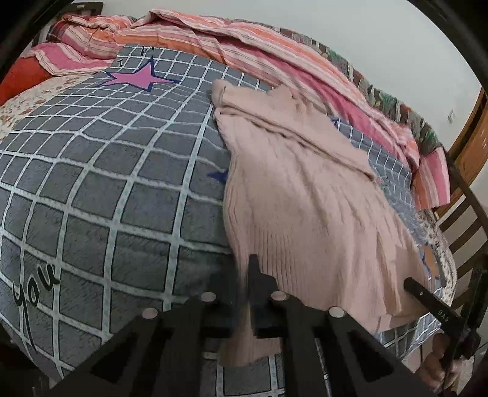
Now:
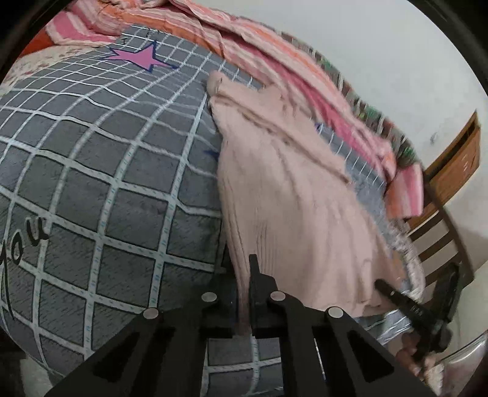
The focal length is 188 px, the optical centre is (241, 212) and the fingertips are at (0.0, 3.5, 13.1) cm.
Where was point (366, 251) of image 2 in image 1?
[392, 251]
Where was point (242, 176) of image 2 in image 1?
[254, 197]
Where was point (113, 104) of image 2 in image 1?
[108, 136]
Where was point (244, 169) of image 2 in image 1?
[256, 188]
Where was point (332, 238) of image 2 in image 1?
[359, 245]
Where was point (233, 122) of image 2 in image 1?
[242, 133]
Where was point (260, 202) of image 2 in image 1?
[277, 223]
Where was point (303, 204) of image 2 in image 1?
[326, 214]
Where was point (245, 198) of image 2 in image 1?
[258, 221]
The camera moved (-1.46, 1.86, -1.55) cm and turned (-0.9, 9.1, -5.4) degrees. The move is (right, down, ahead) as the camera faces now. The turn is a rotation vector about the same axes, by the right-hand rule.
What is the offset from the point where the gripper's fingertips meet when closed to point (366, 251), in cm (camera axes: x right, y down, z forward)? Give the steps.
Match in image 1: (392, 251)
Lens distortion: too large to triangulate
Depth by eye ≈ 23.4 cm
Right of the camera ≈ 18.9 cm
Down from the camera ≈ 5.9 cm
From the fingertips = (right, down, depth) - fingertips = (18.9, 5.9, 23.4) - (0.0, 3.5, 13.1) = (18.9, 2.4, 10.3) cm
Would the fingertips close on that exact spot? no
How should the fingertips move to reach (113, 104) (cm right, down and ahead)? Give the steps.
Match in image 1: (108, 136)
Lens distortion: too large to triangulate
Depth by eye ≈ 13.0 cm
Right of the camera ≈ -12.7 cm
Down from the camera ≈ -10.7 cm
From the fingertips = (right, down, depth) - fingertips = (-12.7, -10.7, 13.0) - (0.0, 3.5, 13.1) = (-12.7, -14.2, -0.1) cm
Would the fingertips close on that exact spot? no
